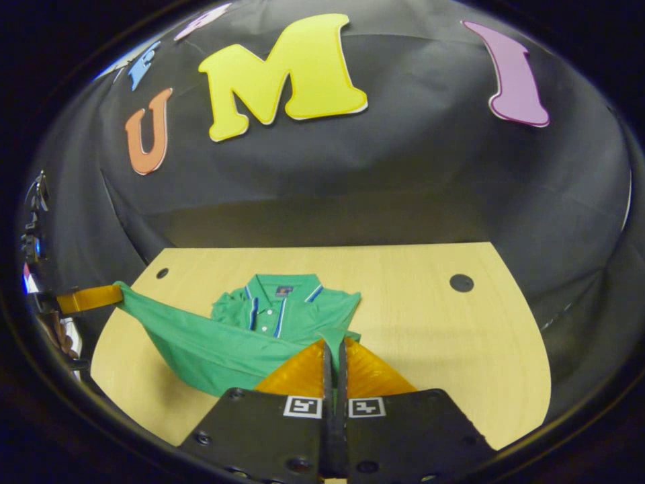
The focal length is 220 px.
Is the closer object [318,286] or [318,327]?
[318,327]

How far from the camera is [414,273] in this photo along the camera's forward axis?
0.426 meters

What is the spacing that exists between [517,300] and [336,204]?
0.454 metres

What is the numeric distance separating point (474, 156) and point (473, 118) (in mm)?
83

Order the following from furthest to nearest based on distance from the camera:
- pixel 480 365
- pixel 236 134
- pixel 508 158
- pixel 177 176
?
pixel 177 176 → pixel 236 134 → pixel 508 158 → pixel 480 365

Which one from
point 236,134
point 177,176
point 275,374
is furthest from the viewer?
point 177,176

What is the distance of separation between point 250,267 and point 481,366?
0.561 m

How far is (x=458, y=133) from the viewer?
0.858ft

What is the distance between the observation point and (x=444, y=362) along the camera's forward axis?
0.801 ft

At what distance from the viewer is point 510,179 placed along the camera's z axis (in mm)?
287

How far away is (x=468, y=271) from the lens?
0.391 metres

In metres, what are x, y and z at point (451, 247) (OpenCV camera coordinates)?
(0.323, 0.015, 0.468)

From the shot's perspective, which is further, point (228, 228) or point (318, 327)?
point (228, 228)

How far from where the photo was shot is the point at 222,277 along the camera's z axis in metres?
0.516

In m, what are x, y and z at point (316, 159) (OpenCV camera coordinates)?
(-0.014, -0.171, 0.368)

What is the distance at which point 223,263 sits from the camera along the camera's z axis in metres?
0.565

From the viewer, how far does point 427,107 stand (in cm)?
24.8

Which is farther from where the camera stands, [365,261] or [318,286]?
[365,261]

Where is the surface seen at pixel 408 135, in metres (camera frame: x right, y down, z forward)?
(0.138, -0.201, 0.293)

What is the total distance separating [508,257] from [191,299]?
83.6 cm

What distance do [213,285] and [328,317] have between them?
12.47 inches

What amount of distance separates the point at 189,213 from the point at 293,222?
0.324 metres

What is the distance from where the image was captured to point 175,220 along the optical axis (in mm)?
561
